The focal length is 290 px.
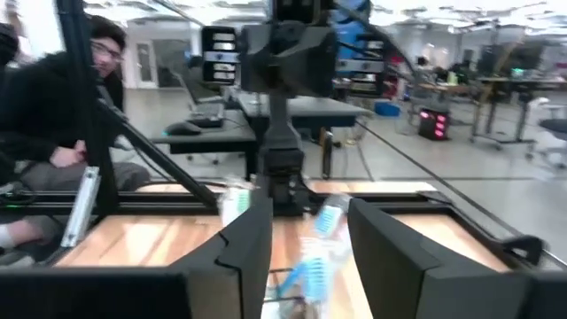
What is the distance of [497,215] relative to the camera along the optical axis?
238.8 centimetres

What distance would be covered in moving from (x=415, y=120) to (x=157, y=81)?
4.486 metres

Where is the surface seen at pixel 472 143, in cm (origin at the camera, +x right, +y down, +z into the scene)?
(301.1, -27.8, 453.3)

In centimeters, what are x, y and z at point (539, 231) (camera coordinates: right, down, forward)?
(193.5, 53.8, 215.3)

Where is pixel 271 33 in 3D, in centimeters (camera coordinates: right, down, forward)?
(-1.1, -12.0, 27.0)

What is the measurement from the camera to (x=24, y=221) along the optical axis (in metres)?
1.074

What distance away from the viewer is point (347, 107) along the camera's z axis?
112.1 centimetres

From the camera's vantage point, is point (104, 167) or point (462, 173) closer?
point (104, 167)

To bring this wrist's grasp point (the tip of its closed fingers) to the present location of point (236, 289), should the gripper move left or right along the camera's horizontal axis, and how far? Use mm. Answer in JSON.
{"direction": "left", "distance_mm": 20}

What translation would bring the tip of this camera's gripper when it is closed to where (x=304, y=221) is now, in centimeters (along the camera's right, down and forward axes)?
(3.2, 10.5, 47.7)

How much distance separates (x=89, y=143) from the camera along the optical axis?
0.544 meters

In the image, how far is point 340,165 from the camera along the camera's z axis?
138.21 inches

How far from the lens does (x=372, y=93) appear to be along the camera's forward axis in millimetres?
271

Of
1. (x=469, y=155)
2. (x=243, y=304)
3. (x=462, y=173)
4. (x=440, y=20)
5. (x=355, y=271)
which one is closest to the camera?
(x=243, y=304)

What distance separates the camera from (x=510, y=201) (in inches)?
103.86

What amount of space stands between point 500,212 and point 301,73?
9.583 feet

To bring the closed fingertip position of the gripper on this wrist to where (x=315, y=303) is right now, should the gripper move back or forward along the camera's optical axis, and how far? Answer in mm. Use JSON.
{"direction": "forward", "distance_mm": 70}

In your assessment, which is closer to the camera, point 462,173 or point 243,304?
point 243,304

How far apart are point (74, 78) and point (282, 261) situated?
1.582 feet

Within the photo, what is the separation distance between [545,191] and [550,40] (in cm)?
257.6

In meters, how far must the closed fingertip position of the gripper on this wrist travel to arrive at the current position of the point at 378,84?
0.199

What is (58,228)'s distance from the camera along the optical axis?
110.0 centimetres

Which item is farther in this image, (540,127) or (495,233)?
(540,127)

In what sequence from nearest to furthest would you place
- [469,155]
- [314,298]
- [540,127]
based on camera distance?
[314,298] < [469,155] < [540,127]

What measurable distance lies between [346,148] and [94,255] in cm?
392.7

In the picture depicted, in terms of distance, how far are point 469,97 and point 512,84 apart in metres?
0.588

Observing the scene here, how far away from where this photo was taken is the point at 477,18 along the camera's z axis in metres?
4.439
